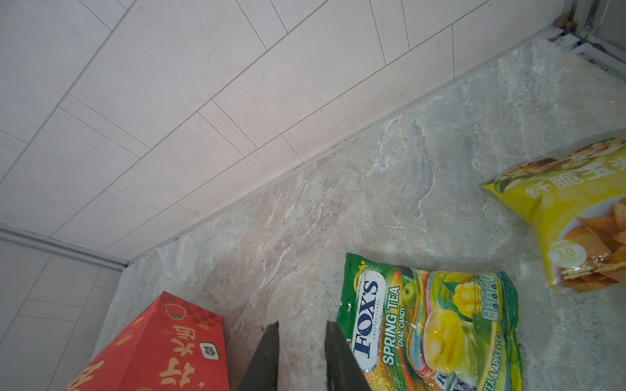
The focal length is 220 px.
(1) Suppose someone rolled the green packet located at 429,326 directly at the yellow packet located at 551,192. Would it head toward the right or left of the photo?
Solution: Right
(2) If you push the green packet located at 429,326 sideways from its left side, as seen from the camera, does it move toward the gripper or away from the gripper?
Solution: Away from the gripper
